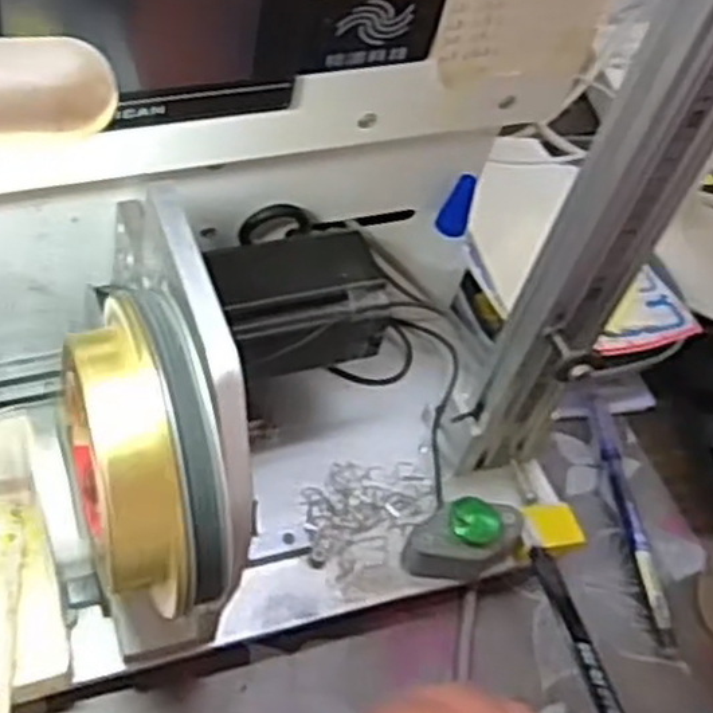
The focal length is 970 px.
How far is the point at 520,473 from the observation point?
0.56 metres

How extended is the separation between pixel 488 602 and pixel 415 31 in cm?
29.8

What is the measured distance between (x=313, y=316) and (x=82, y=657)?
18.9 cm

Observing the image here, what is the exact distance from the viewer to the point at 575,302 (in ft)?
1.47

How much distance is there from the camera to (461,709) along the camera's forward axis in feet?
1.52

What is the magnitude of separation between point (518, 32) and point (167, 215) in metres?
0.17

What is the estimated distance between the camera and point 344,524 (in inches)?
20.72

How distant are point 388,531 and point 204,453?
212mm

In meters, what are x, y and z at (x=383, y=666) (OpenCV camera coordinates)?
(0.009, 0.145, 0.514)

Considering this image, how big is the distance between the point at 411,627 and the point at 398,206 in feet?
0.72

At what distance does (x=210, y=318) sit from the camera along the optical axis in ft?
1.14

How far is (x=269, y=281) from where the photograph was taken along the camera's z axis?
477 millimetres

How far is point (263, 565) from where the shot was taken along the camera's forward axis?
1.647 ft

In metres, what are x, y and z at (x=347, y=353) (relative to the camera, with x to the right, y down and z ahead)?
(-0.007, -0.003, 0.507)

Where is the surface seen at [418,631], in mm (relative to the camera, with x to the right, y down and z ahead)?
(26, 131, 525)

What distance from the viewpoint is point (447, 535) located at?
1.661ft

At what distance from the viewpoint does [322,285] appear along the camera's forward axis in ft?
1.58

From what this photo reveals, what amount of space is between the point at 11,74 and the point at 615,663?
0.46m
